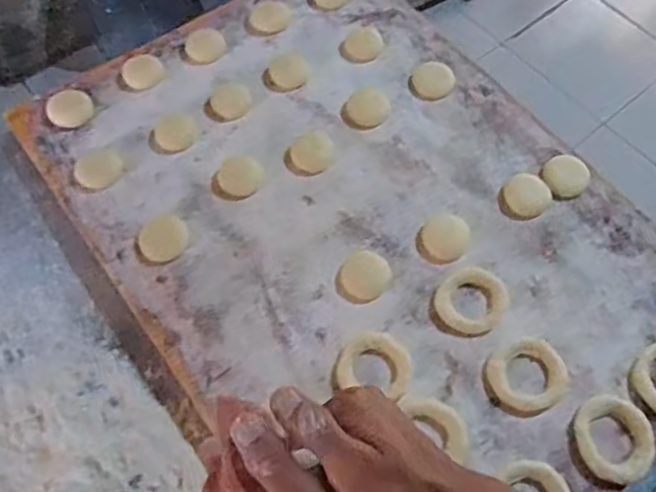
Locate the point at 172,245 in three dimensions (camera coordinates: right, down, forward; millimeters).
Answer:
(-139, -1, 578)

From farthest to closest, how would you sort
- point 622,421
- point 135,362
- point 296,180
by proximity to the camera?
point 296,180
point 135,362
point 622,421

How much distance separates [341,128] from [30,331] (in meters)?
0.34

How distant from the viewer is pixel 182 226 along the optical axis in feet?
1.92

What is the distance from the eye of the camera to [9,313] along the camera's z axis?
0.57m

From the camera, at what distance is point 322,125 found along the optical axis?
2.090ft

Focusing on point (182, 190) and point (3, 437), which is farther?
point (182, 190)

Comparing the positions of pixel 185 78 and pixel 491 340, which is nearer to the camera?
pixel 491 340

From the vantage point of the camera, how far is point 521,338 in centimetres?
53.0

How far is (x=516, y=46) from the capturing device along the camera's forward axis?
6.289 ft

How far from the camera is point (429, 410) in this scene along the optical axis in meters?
0.50

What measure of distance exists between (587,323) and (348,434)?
28.7 centimetres

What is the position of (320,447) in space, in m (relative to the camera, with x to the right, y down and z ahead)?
(-0.004, 0.104, 0.333)

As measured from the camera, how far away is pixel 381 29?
2.303 feet

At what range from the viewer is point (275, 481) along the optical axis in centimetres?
33.0

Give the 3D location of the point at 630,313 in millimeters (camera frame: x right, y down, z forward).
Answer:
(257, 57, 537)

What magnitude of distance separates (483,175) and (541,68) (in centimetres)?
144.8

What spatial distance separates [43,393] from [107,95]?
304 millimetres

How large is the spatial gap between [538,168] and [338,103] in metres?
0.21

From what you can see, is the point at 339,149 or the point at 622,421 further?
the point at 339,149

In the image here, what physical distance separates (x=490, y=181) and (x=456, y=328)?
158 mm

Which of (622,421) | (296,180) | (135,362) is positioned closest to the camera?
(622,421)

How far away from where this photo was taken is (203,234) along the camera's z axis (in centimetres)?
58.3
